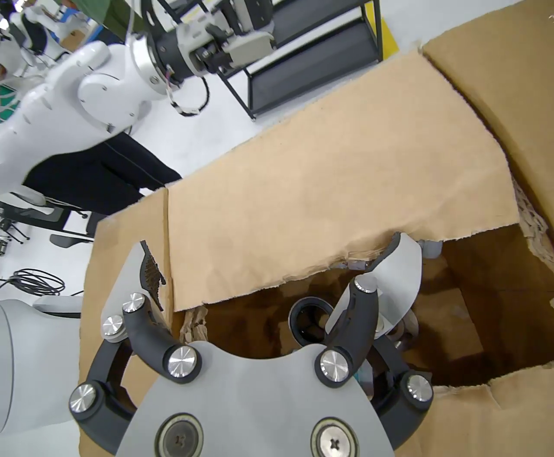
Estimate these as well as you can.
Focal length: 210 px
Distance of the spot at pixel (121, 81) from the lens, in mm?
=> 267 millimeters.
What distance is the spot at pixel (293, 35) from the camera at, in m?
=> 0.933 meters.
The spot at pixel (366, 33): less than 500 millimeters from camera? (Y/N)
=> N.
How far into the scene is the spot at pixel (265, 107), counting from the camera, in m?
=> 1.298 meters.
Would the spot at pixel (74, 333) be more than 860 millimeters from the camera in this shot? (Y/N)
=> N.
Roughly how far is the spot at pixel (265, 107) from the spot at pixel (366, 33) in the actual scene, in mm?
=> 686 millimeters.
